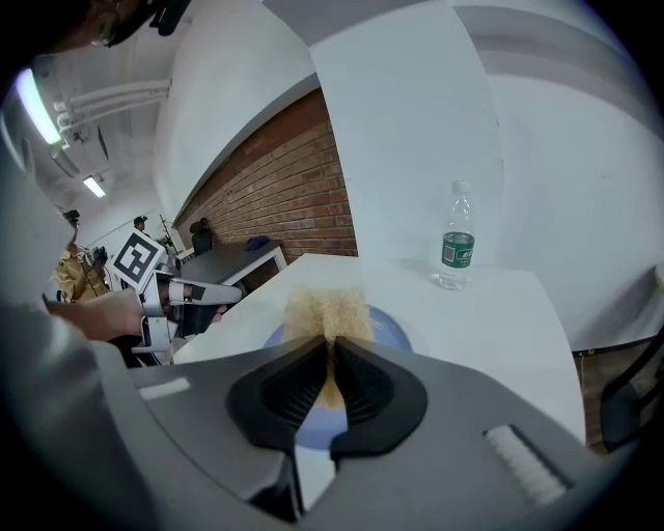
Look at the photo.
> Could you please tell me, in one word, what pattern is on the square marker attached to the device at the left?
Checkered
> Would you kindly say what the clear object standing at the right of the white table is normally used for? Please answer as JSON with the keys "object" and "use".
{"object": "bottle", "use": "holding drinking water"}
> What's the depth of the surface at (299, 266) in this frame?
597 mm
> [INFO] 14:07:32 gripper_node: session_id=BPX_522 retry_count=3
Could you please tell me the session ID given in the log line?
The session ID is BPX_522.
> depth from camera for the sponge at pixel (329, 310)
114 mm
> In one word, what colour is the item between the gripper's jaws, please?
Tan
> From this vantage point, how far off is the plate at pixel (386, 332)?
241 mm
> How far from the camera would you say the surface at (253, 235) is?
1205 mm
